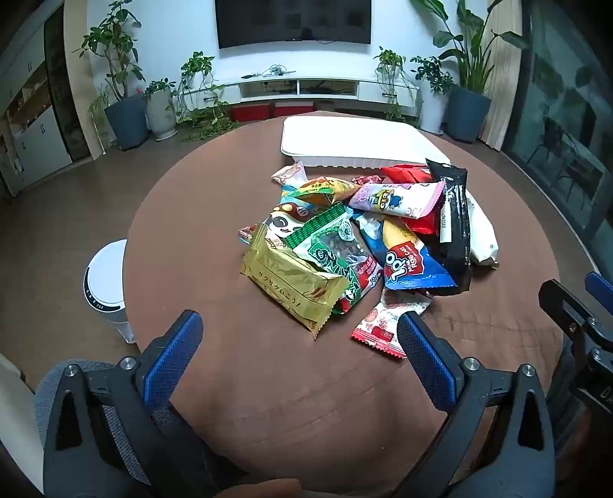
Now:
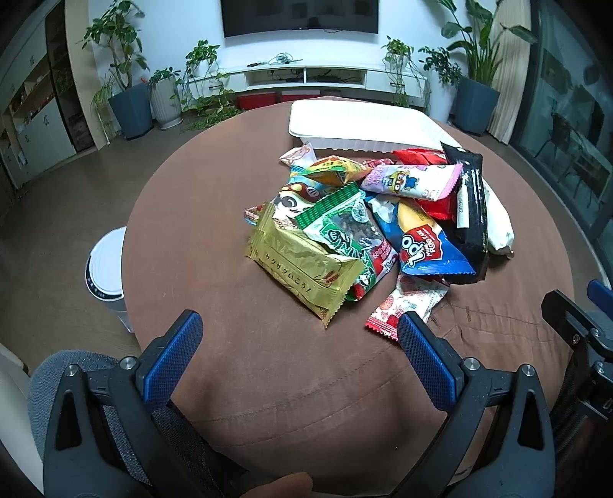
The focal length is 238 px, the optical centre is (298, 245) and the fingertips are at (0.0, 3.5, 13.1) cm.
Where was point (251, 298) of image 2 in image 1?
[246, 311]
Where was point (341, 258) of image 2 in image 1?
[327, 275]
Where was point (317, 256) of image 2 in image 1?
[306, 273]
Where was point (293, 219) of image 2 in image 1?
[284, 240]
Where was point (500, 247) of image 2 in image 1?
[484, 259]
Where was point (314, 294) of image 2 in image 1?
[303, 308]
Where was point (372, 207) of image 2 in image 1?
[359, 224]
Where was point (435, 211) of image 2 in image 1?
[420, 226]
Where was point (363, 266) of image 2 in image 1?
[348, 282]
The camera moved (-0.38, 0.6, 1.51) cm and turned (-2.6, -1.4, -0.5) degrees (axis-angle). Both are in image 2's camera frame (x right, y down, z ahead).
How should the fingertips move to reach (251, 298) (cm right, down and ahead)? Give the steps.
Match in image 1: (246, 311)
Lens distortion: small
Corrected for the turn = (246, 311) rotated by (2.6, 1.4, 0.5) degrees = (252, 299)
Parallax in x = 252 - 251 = 1 px, too small to triangulate
Depth ≈ 18.7 cm
Right of the camera = (x - centre x) · depth / focal length = (251 - 298) · 18.7 / 238 = -3.7 cm
Down from the camera = (y - centre y) · depth / focal length = (298 - 245) · 18.7 / 238 = 4.2 cm
From the fingertips = (right, down, depth) - fingertips = (-3.7, 4.2, 18.7) - (0.0, 3.5, 13.1) = (-3.7, 0.7, 5.6) cm
Between the fingers? no
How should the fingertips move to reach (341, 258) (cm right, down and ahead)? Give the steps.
Match in image 1: (327, 275)
Lens distortion: small
Corrected for the turn = (327, 275) rotated by (2.6, 1.4, 0.5) degrees = (333, 264)
Parallax in x = 333 - 341 = -8 px, too small to triangulate
Depth ≈ 16.4 cm
Right of the camera = (x - centre x) · depth / focal length = (341 - 298) · 16.4 / 238 = 3.0 cm
Down from the camera = (y - centre y) · depth / focal length = (258 - 245) · 16.4 / 238 = 0.9 cm
From the fingertips = (right, down, depth) - fingertips = (3.0, 0.9, 16.4) - (0.0, 3.5, 13.1) = (3.0, -2.6, 3.3) cm
Between the fingers? no
